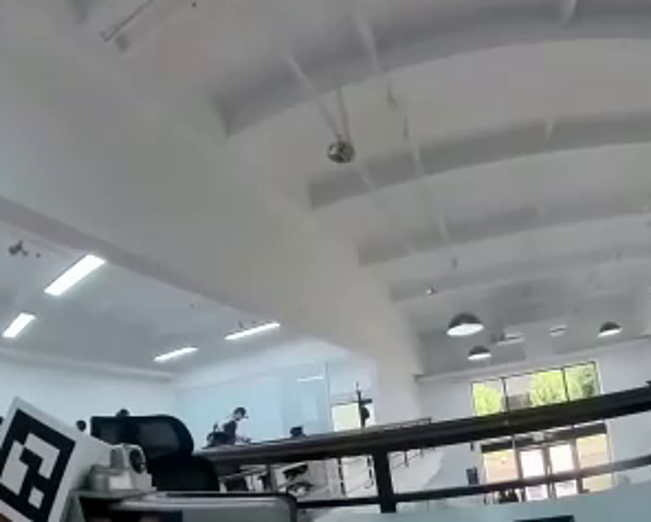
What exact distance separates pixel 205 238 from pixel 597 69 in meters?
3.909

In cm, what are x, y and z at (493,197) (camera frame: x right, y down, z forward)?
(223.9, -98.9, 430.3)

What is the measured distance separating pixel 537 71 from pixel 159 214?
3438 mm

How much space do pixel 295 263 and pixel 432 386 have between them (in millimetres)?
3653

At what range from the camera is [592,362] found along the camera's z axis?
4705 mm

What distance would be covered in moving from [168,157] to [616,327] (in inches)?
280.61

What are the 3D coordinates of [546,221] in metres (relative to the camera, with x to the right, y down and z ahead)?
(3.184, -0.768, 4.321)

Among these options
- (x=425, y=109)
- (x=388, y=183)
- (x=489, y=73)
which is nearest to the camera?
(x=489, y=73)

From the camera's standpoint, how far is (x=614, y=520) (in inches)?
14.32

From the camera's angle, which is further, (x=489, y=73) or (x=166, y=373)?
(x=166, y=373)

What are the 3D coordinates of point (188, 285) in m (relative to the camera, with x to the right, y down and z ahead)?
(-1.123, 0.161, 2.829)

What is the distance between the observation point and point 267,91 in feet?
10.226

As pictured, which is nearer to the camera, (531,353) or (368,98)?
(368,98)

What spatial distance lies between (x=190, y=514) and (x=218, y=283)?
10.009 feet

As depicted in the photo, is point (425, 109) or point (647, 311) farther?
point (647, 311)

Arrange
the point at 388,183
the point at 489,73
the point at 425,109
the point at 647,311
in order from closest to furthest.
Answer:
the point at 489,73 < the point at 425,109 < the point at 388,183 < the point at 647,311

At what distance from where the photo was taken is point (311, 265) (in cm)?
449.8

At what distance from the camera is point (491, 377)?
5.389m

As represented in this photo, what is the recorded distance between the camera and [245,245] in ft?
11.468

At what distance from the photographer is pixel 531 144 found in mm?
3420

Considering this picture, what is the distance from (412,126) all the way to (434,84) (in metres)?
0.551

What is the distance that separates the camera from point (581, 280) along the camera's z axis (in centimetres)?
515.8

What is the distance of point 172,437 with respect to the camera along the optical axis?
3.520ft
